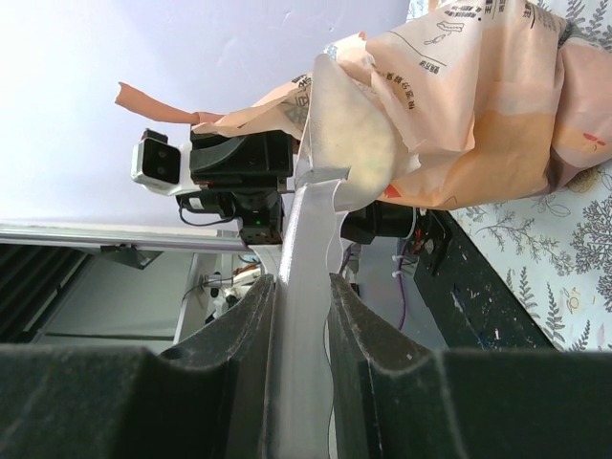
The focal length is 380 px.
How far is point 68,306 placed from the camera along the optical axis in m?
3.332

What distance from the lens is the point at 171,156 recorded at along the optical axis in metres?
0.383

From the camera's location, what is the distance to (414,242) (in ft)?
1.795

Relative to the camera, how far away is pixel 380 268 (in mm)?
720

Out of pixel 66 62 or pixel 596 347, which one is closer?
pixel 596 347

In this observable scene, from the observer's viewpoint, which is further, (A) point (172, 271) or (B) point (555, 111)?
(A) point (172, 271)

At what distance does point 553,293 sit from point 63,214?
94.8 cm

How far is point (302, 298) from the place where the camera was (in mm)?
134

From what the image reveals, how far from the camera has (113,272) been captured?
3.644 m

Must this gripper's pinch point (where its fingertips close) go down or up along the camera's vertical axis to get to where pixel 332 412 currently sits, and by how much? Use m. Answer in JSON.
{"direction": "down", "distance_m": 0.037}

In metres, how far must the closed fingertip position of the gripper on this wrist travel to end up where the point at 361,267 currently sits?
0.718

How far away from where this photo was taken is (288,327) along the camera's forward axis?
0.417 feet

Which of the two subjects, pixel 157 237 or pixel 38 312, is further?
pixel 38 312

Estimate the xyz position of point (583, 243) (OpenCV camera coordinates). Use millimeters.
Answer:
(191, 7, 255)

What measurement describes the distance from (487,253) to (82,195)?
2.730 feet

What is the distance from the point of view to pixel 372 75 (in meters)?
0.193

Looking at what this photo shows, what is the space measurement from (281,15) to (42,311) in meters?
3.573

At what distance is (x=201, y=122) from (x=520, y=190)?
24.4 centimetres

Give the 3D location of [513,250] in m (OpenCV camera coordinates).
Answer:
(0.182, 0.014, 0.329)

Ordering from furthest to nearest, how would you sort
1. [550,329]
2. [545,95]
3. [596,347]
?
[550,329]
[596,347]
[545,95]

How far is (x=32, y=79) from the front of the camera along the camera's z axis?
708 millimetres

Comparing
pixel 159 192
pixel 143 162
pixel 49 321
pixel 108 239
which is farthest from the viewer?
pixel 49 321

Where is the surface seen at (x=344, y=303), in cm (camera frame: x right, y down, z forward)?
(1.1, 2.0, 10.7)

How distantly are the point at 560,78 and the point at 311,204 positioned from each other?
16.1cm

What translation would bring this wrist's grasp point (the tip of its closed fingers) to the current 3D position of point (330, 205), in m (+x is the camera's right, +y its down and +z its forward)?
(0.012, -0.031, 0.010)

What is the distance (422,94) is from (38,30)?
2.530ft

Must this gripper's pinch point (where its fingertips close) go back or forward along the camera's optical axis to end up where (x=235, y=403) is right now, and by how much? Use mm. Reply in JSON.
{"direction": "back", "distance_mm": 85}
